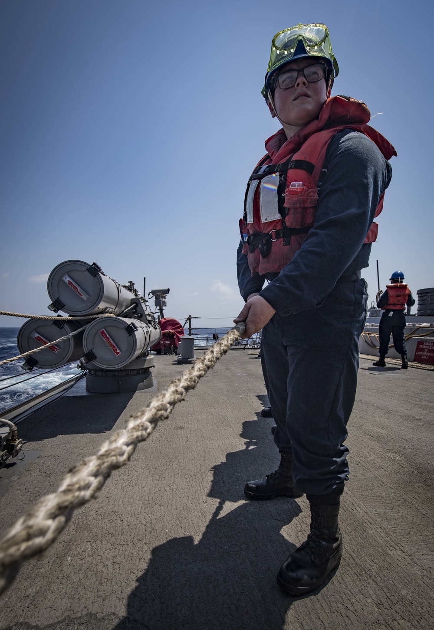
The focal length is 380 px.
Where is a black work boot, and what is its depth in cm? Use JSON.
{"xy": [313, 553], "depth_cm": 103.0}
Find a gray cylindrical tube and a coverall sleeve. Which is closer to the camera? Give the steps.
Gray cylindrical tube: pixel (86, 290), depth ≈ 242.6 cm
Coverall sleeve: pixel (333, 224), depth ≈ 99.5 cm
Compare the depths: 99.5 < 242.6
Closer: coverall sleeve
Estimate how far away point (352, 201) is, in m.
1.00
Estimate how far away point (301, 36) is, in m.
1.24
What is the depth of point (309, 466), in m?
1.08
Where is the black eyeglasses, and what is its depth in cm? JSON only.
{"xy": [306, 72], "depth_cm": 122.9}
